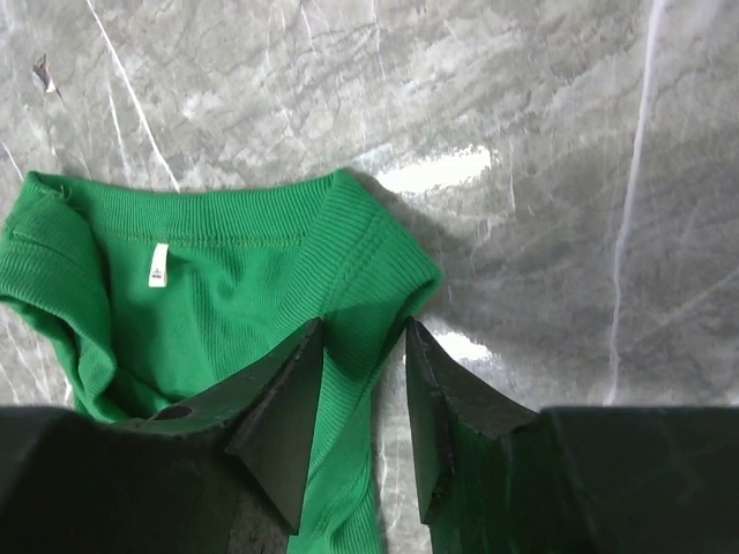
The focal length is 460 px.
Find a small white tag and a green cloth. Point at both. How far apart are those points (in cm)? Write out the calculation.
Small white tag: pixel (157, 276), depth: about 19.2 cm
Green cloth: pixel (268, 260), depth: about 17.5 cm
Offset in the image plane: about 5.2 cm
Depth offset = 19.2 - 17.5 = 1.7 cm
Distance = sqrt(offset in the image plane^2 + depth offset^2) = sqrt(5.2^2 + 1.7^2) = 5.5 cm
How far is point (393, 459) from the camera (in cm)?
18.5
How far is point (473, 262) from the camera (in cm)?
14.8
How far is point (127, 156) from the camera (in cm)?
19.8
